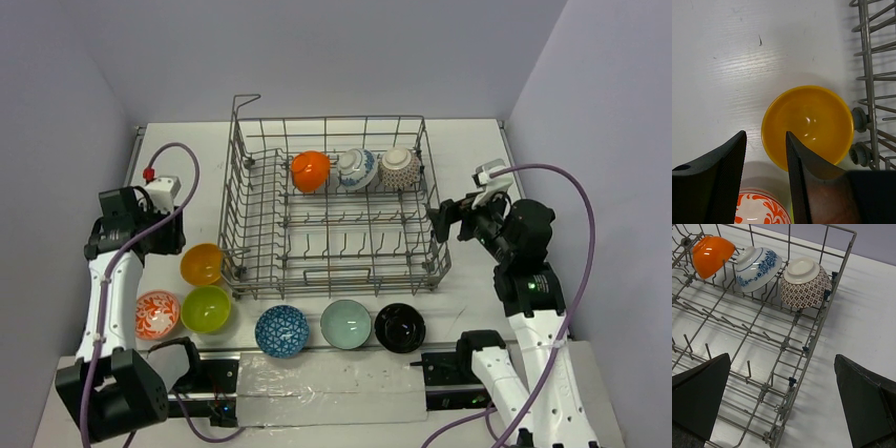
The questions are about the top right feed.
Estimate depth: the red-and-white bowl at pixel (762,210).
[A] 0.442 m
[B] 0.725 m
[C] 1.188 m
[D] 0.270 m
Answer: D
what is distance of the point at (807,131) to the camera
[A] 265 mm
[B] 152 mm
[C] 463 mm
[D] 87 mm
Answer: A
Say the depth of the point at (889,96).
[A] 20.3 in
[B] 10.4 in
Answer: B
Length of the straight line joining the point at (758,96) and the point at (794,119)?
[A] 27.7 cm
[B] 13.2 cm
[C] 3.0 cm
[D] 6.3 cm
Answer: D
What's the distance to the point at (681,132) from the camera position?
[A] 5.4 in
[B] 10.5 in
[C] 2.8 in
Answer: B
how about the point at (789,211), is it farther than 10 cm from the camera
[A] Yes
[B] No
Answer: A
